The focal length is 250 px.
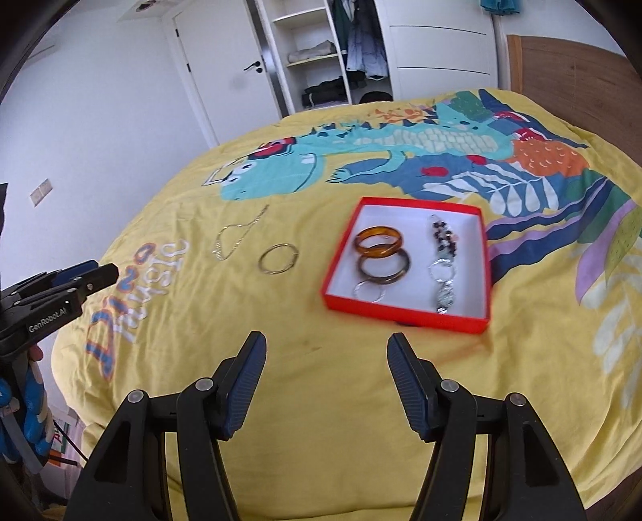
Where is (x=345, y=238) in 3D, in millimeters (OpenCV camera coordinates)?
(28, -52, 362)

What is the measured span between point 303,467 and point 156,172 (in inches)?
85.96

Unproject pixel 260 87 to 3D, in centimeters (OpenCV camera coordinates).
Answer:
(-54.7, -152.7, 156.1)

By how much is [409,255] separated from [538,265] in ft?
0.669

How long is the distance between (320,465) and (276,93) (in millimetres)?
2237

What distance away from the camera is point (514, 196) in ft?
1.207

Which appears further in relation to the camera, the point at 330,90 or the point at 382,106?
the point at 330,90

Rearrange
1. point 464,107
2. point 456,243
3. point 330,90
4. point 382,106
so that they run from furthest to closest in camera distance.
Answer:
point 330,90, point 382,106, point 464,107, point 456,243

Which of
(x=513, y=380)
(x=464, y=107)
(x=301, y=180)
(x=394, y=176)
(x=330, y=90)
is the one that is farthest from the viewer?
(x=330, y=90)

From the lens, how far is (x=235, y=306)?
35.9cm

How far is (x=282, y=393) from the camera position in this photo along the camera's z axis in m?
0.255

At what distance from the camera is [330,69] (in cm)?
137.8

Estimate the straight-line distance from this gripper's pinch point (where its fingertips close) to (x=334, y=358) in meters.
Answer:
0.155

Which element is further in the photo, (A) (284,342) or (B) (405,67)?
(B) (405,67)

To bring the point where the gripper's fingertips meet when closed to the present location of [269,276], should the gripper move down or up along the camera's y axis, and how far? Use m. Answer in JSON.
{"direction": "up", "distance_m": 0.031}

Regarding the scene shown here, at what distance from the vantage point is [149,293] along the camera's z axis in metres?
0.419

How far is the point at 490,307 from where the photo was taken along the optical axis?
0.229m

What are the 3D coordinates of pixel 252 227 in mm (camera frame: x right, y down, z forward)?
(-154, -96, 490)

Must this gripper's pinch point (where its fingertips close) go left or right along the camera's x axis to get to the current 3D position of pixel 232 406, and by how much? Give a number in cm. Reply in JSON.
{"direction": "left", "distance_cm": 3.2}

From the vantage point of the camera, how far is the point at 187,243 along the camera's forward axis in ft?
1.684

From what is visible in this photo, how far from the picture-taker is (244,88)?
1.587 m

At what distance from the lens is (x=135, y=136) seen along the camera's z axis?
1.253 metres

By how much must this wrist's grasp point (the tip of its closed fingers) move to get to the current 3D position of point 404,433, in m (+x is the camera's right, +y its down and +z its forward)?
(0.074, 0.118, 0.066)

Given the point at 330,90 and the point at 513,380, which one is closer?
the point at 513,380

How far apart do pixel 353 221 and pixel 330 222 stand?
6.4cm

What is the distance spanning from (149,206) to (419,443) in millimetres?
1189

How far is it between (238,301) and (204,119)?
8.106 ft
